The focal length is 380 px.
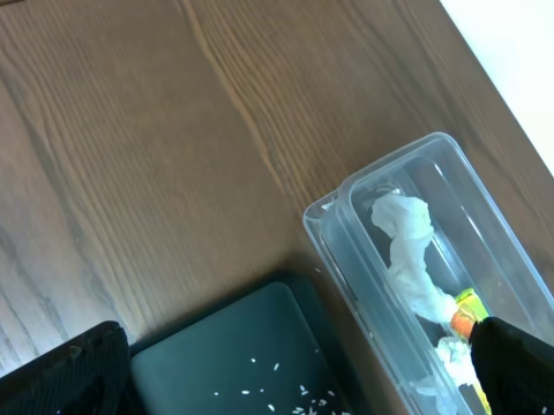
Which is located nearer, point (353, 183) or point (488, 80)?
point (353, 183)

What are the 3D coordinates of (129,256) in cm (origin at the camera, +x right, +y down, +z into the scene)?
(-13.5, 4.5, 35.3)

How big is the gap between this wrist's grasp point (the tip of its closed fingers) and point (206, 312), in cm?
27.6

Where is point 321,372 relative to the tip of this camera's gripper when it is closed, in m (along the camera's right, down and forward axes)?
(0.039, 0.126, 0.264)

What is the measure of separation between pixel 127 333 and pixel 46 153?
0.605 feet

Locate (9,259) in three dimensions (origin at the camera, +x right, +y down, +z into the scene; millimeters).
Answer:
(-230, 45, 333)

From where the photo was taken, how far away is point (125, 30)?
0.413 m

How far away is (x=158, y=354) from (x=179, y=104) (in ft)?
0.816

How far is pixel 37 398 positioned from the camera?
0.071 meters

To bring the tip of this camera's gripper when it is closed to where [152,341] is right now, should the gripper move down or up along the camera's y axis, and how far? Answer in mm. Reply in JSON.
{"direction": "down", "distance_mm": 86}

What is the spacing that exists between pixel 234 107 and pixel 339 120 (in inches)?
4.86

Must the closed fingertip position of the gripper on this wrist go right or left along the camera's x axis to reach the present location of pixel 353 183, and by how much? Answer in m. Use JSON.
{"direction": "right", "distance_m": 0.068}

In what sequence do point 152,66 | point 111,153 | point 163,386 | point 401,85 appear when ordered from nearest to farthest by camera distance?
point 163,386, point 111,153, point 152,66, point 401,85

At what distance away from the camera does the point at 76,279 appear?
33.9 centimetres

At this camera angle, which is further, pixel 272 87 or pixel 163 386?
pixel 272 87

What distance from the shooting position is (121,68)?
400 mm

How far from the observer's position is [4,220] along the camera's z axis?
0.340 metres

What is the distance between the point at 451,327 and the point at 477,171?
207mm

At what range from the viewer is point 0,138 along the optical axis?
357 millimetres

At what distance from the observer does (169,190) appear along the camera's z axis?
37.7cm

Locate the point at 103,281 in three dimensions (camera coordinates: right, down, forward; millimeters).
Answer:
(-155, 67, 343)

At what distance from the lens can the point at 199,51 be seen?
1.395 feet

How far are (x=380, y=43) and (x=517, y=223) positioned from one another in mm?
294

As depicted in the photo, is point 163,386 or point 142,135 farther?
point 142,135

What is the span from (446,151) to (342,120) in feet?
0.427

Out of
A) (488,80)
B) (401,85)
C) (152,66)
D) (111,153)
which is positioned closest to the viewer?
(111,153)

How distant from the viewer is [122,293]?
0.344 m
